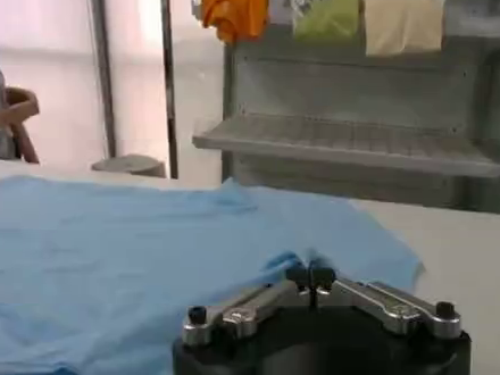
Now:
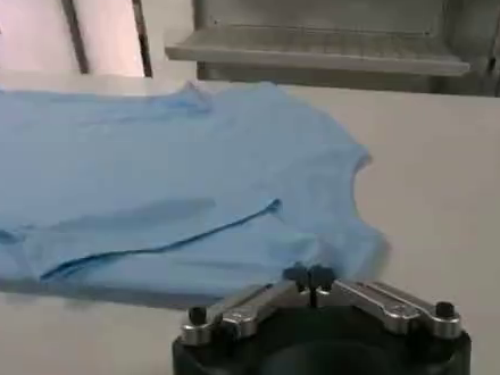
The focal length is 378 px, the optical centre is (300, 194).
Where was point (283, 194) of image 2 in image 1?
hidden
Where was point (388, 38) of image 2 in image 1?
[415, 133]
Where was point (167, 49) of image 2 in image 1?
[195, 138]
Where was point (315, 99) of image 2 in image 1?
[354, 215]
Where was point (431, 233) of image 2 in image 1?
out of view
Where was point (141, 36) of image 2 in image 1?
[170, 122]
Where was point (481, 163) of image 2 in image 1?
out of view
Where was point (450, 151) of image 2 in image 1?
out of view
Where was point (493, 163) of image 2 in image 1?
out of view
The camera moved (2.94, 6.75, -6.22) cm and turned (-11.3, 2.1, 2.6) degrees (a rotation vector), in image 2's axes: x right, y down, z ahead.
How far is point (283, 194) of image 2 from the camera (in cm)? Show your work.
Match in image 1: hidden, so can't triangulate
Depth by eye ~ 33.8 cm
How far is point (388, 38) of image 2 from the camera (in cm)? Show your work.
Match in image 1: (415, 133)
Lens distortion: small
With the camera's turn undone = (415, 133) rotated by (11.3, -2.1, -2.6) degrees = (401, 49)
Parallax in x = 401 - 388 = 13 px
Pixels from centre = 401 - 300 = 101 px
Depth = (focal length * move right - pixels from centre * move ahead) / parallax = (378 * 2.94 - 101 * (-6.22)) / 13 = (1111.32 - (-628.22)) / 13 = 1739.54 / 13 = 133.8 cm
